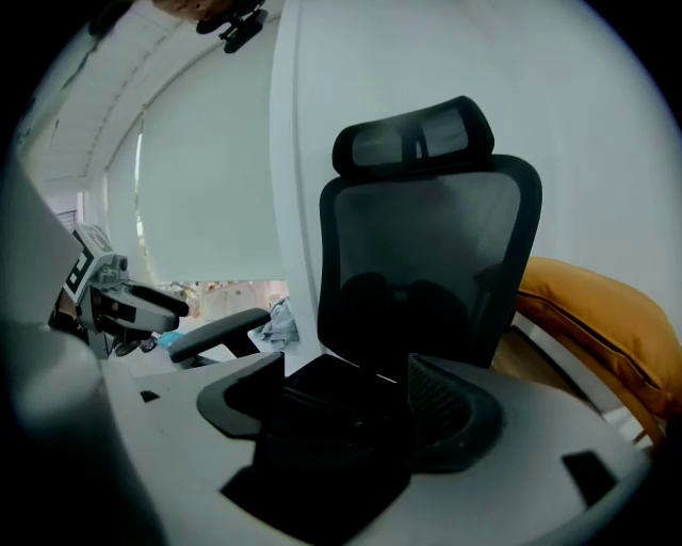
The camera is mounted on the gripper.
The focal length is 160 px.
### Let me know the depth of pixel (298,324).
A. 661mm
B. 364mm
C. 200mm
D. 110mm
A.

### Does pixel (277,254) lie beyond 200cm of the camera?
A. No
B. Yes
A.

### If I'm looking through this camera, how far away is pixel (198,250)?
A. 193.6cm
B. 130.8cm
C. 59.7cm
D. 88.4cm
D.

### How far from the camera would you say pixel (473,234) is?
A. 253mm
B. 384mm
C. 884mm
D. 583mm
A.

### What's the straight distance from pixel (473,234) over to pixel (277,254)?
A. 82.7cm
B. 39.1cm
A.

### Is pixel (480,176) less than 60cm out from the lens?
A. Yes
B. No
A.

